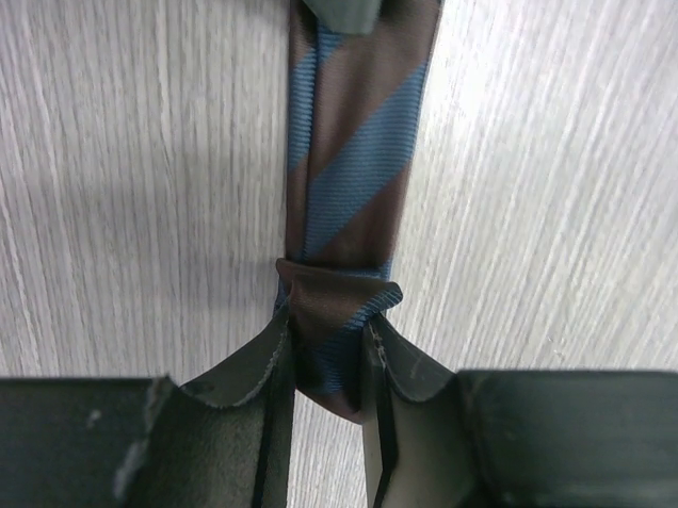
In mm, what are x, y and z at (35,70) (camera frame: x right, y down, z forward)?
(-88, -53, 120)

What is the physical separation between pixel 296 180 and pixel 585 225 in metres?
0.109

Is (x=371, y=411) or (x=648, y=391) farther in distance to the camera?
(x=371, y=411)

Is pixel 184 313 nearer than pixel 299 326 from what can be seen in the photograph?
No

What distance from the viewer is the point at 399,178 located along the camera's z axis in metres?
0.136

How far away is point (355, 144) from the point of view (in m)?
0.130

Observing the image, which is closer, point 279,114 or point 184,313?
point 279,114

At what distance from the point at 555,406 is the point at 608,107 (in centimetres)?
14.2

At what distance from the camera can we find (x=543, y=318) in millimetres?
173

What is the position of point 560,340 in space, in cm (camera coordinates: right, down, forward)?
(9.5, 3.7, 17.8)

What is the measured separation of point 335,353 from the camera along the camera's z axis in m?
0.122

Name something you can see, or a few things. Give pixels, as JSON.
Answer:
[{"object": "striped tie", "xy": [351, 158]}]

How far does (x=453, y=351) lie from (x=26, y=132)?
171 mm

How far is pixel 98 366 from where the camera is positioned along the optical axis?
164 millimetres

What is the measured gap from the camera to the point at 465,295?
165 millimetres

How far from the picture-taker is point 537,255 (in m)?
0.160

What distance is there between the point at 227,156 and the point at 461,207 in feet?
0.269

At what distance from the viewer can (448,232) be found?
0.501ft
